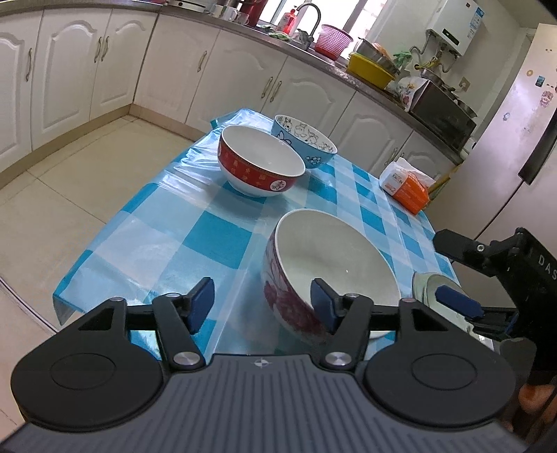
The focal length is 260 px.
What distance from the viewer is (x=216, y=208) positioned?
0.258 meters

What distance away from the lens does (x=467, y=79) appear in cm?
124.7

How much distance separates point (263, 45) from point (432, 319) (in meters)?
1.313

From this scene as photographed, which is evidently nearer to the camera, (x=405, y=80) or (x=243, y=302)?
(x=243, y=302)

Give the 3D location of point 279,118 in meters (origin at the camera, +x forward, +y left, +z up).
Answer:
(0.410, -0.019, 0.174)

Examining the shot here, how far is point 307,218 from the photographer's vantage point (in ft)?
0.709

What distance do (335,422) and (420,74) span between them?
1.864 metres

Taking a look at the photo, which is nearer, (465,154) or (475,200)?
(475,200)

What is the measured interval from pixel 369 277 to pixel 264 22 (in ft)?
6.006

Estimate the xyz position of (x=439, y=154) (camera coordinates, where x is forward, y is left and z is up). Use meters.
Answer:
(1.200, -0.972, 0.392)

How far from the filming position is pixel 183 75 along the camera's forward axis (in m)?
1.166

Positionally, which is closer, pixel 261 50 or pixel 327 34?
pixel 261 50

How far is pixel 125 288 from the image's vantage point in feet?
0.504

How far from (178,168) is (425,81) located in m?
1.499

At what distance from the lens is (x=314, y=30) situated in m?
1.222

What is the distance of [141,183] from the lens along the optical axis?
38.86 inches

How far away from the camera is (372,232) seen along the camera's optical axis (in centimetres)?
38.2

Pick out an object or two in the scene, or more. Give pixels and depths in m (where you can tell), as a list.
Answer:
- orange tissue pack (405, 185): 0.535 m
- table (216, 240): 0.226 m
- pink-flowered bowl (334, 269): 0.220 m
- red-banded bowl (259, 161)
- blue cartoon bowl (305, 140)
